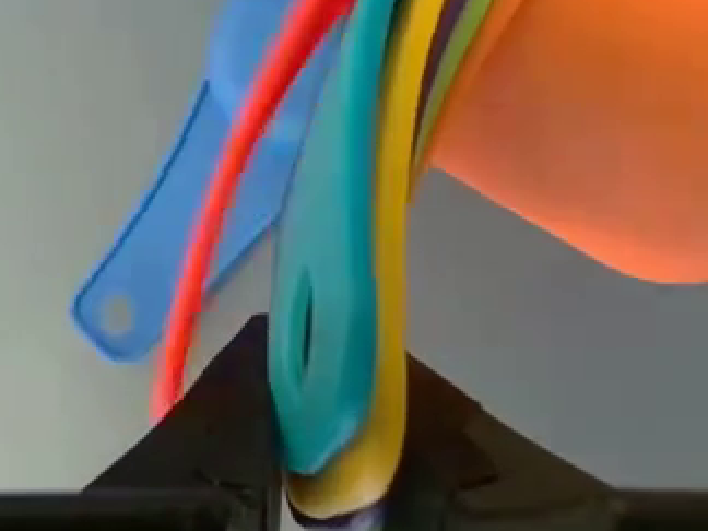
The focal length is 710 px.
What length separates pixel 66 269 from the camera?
20.7 cm

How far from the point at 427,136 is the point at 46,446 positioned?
0.189m

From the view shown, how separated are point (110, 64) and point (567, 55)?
0.133 meters

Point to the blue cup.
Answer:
[232,103]

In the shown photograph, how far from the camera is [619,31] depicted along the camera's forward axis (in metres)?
0.098

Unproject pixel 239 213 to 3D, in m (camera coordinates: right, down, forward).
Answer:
(-0.030, -0.014, 0.183)

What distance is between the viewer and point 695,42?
9.8 cm

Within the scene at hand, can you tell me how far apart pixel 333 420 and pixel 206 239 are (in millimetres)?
121

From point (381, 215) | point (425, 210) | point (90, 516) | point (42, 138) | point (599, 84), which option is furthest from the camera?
point (42, 138)

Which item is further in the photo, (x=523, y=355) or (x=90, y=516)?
(x=523, y=355)

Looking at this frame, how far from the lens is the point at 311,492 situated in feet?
0.251

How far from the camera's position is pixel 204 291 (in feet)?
0.636

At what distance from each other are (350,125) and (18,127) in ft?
0.526

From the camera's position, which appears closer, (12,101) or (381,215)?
(381,215)

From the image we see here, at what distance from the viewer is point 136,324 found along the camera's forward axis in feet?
0.664

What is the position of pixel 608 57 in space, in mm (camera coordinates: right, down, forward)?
(34, -28, 100)

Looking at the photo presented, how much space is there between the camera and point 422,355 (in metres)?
0.183

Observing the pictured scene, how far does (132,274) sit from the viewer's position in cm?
19.9
